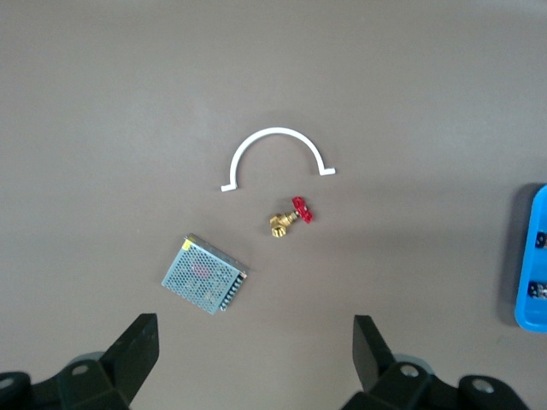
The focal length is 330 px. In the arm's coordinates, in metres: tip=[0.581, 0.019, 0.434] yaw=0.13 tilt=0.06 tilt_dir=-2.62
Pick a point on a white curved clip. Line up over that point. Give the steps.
White curved clip: pixel (278, 130)
Going straight down, the gripper lands at: (283, 218)
Error right in the picture ~ -0.006 m
Error up in the picture ~ 0.151 m
Picture right, in the arm's axes = (cos(yaw), sin(yaw)) = (cos(0.13), sin(0.13)) = (0.992, 0.130)
Picture up, in the arm's axes = (-sin(yaw), cos(yaw)) = (-0.130, 0.992)
Move = error right * picture right + error up * picture up = -0.006 * (0.992, 0.130) + 0.151 * (-0.130, 0.992) = (-0.026, 0.149) m
New position = tip + move = (0.581, 0.019) + (-0.026, 0.149) = (0.555, 0.168) m
Distance to move = sqrt((-0.026)**2 + 0.149**2) = 0.151 m
Already lined up (within 0.02 m)? 0.151 >= 0.02, so no
